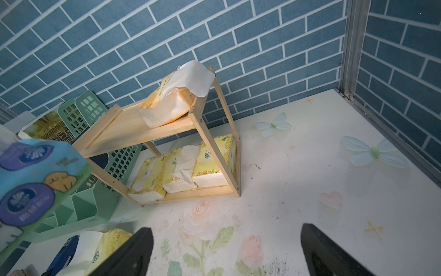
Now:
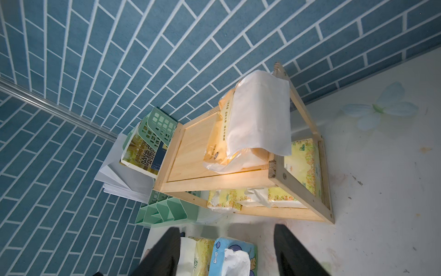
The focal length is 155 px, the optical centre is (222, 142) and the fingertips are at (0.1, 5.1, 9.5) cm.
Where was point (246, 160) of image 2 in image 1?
[174, 106]
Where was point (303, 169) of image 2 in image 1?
[222, 152]
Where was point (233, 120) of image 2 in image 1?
[170, 82]
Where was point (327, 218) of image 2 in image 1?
[235, 190]
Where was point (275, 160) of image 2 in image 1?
[195, 105]
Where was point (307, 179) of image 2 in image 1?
[223, 158]
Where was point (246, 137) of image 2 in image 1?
[177, 84]
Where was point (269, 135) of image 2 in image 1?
[193, 85]
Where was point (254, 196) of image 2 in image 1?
[180, 174]
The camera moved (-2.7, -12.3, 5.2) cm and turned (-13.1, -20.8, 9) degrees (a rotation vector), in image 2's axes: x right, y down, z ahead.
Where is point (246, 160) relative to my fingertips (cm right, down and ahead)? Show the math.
In image 1: (174, 106)
Lens distortion: small
Corrected for the turn = (174, 106) rotated by (13.1, 20.8, -9) degrees = (222, 73)
Disparity in y = 73 − 160 = -87 px
Pixels from centre = 73 − 142 = -69 px
Depth = (focal length × move down − pixels from centre × move ahead) ÷ disparity = (155 × (-12.3) − (-69) × 5.2) ÷ (-87) = (-1906.5 − (-358.8)) ÷ (-87) = -1547.7 ÷ (-87) = 17.8 cm
Right of the camera ≈ 2.7 cm
Down from the camera ≈ 1.9 cm
From the fingertips = (right, down, depth) − fingertips = (2.7, 1.9, 17.8) − (0.1, 5.1, 9.5) = (2.6, -3.2, 8.3) cm
Between the fingers? no
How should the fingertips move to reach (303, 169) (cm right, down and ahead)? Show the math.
In image 1: (222, 152)
Lens distortion: small
Corrected for the turn = (222, 152) rotated by (13.1, 20.8, -9) degrees = (280, 111)
Disparity in y = 111 − 169 = -58 px
Pixels from centre = 111 − 142 = -31 px
Depth = (focal length × move down − pixels from centre × move ahead) ÷ disparity = (155 × (-12.3) − (-31) × 5.2) ÷ (-58) = (-1906.5 − (-161.2)) ÷ (-58) = -1745.3 ÷ (-58) = 30.1 cm
Right of the camera ≈ 15.6 cm
Down from the camera ≈ 4.9 cm
From the fingertips = (right, down, depth) − fingertips = (15.6, 4.9, 30.1) − (0.1, 5.1, 9.5) = (15.5, -0.2, 20.6) cm
Between the fingers? no
